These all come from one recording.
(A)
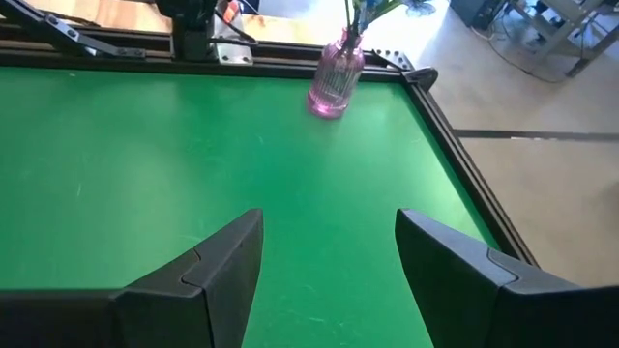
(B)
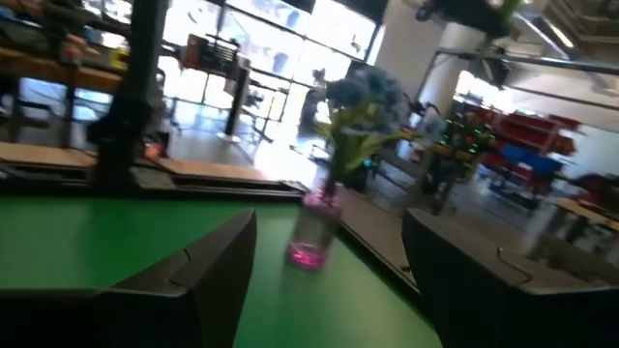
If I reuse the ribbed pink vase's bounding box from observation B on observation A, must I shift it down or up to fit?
up
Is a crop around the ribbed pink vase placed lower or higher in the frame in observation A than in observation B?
higher
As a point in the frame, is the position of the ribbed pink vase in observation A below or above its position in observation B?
above
